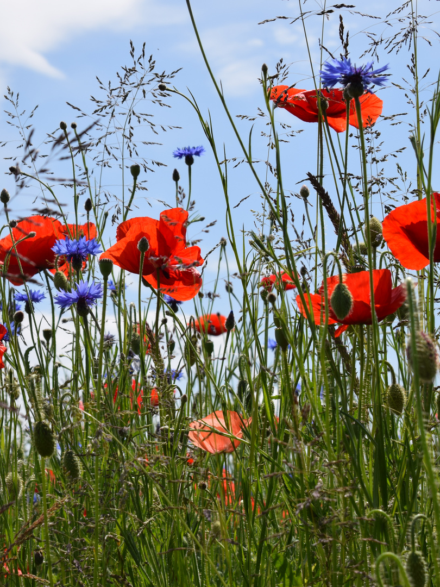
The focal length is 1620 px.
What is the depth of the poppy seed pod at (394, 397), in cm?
115.6
